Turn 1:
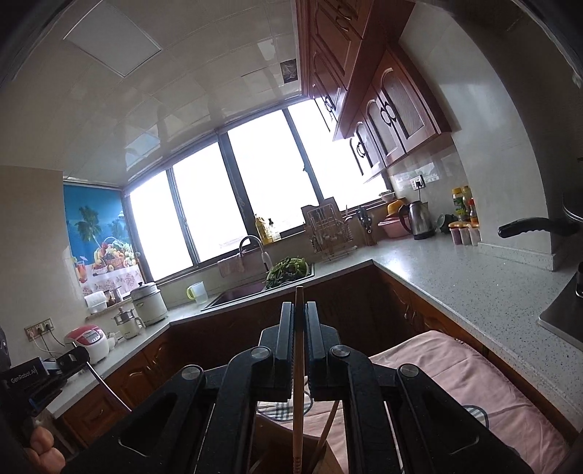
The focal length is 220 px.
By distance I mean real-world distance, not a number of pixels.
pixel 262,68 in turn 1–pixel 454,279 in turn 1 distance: 172 cm
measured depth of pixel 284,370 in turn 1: 7 cm
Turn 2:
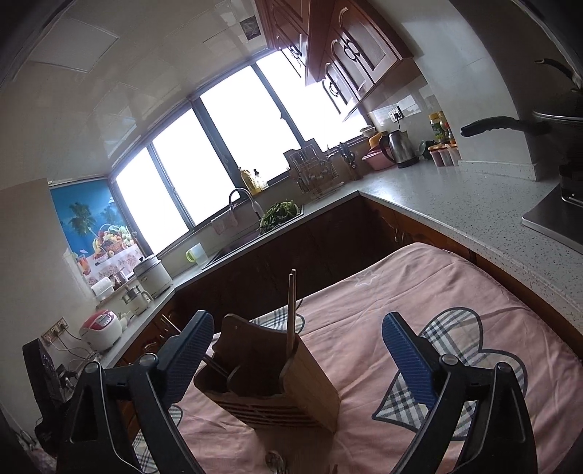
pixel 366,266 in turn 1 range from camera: 122 cm
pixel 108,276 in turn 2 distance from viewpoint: 142 cm
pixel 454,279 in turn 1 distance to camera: 56 cm
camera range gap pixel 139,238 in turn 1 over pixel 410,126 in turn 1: 133 cm
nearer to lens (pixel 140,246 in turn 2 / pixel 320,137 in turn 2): Pixel 320,137 in turn 2
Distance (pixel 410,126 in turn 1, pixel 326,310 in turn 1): 106 cm
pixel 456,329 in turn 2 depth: 24 cm
